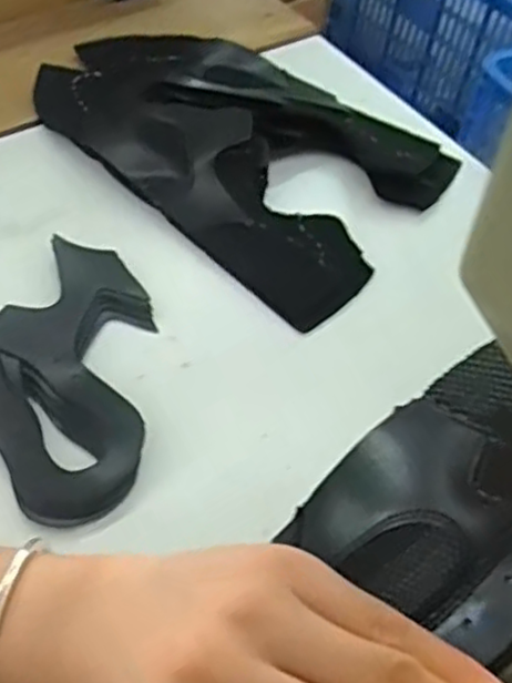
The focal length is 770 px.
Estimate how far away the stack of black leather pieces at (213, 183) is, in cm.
62.6
